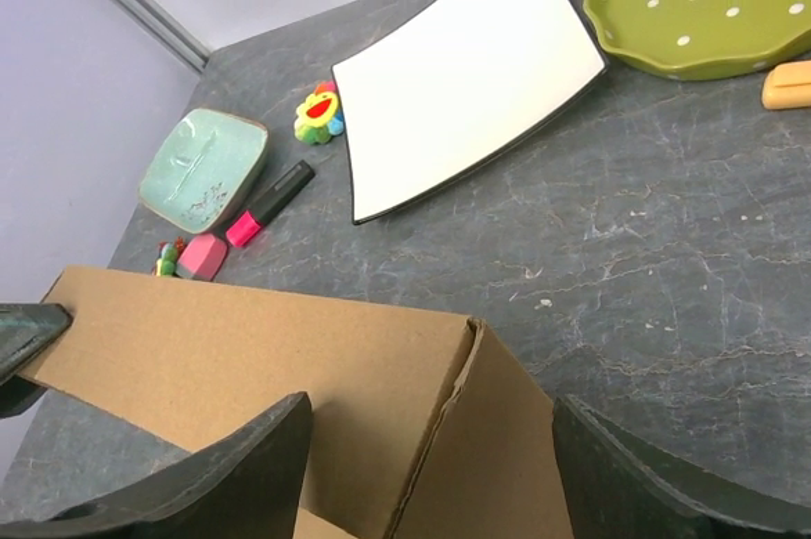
1. To slide the green dotted plate at (678,39) away from the centre of the photo, which side of it should you push on, left or right?
Left.
2. After spinning the image a half circle, would the green dotted plate at (678,39) lie right or left of centre?
Left.
